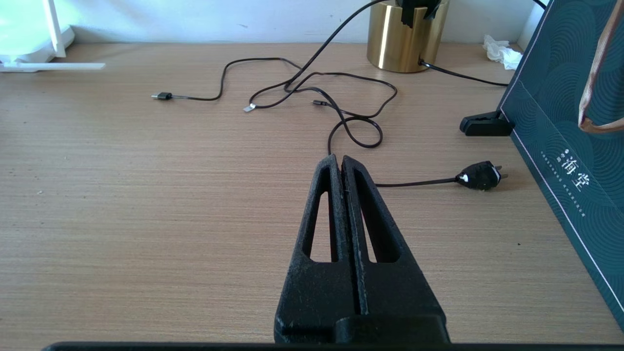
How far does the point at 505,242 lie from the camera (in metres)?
0.308

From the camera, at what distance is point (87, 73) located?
53.5 cm

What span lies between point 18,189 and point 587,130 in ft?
1.877

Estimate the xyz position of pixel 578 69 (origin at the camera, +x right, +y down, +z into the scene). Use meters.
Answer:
(0.253, -0.103, 0.300)

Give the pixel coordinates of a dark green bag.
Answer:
(565, 146)

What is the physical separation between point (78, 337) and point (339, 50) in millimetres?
543

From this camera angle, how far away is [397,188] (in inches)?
14.00

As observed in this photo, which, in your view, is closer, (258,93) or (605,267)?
(605,267)

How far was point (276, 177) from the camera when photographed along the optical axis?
368 mm

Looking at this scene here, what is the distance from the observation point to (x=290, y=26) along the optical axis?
585 mm

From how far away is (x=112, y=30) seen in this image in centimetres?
59.6

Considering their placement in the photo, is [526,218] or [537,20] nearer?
[526,218]

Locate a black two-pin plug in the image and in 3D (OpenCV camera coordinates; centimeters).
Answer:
[480,176], at (18.0, -0.1, 34.3)

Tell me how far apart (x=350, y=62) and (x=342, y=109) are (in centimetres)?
14.0

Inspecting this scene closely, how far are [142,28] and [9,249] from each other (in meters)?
0.455

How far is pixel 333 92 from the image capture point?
1.594 feet

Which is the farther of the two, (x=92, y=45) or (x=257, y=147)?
(x=92, y=45)

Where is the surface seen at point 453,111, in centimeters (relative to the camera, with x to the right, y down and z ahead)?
(19.8, -9.5, 45.0)

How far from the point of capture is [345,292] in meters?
0.073
